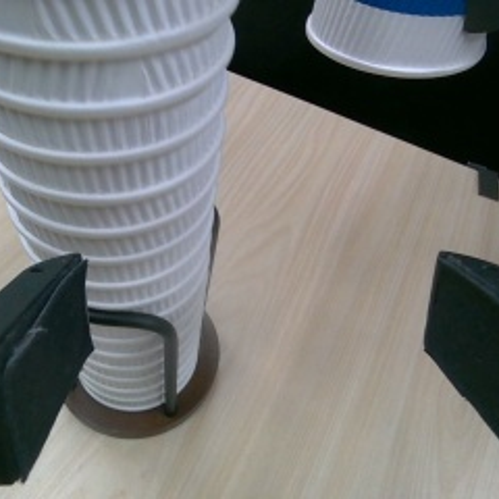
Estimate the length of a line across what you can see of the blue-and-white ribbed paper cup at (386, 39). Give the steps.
True size: about 7.2 cm
Edge pixels: (308, 39), (485, 39)
Size in the image = 485 - 308 = 177 px
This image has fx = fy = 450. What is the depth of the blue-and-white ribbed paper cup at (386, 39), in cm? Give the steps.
Depth = focal length * true size / size in the image = 450 * 7.2 / 177 = 18.3 cm
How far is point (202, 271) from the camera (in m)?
0.200
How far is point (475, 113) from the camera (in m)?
1.235
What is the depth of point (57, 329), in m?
0.079
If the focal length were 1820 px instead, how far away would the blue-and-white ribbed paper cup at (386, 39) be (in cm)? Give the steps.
Depth = focal length * true size / size in the image = 1820 * 7.2 / 177 = 74.0 cm
